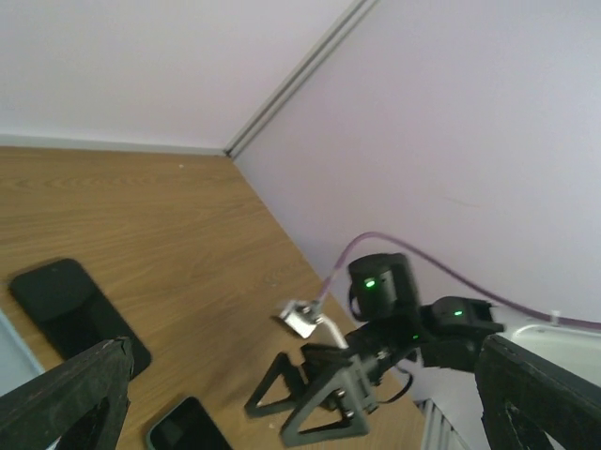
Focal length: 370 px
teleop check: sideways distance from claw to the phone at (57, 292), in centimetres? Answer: Approximately 24.3 centimetres to the left.
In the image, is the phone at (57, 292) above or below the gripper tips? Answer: In the image, the phone at (57, 292) is above the gripper tips.
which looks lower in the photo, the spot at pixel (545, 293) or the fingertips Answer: In the photo, the fingertips appear lower than the spot at pixel (545, 293).
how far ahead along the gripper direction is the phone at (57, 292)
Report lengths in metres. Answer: Close to 0.231 metres.
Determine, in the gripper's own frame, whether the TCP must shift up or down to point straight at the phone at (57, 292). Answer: It's down.
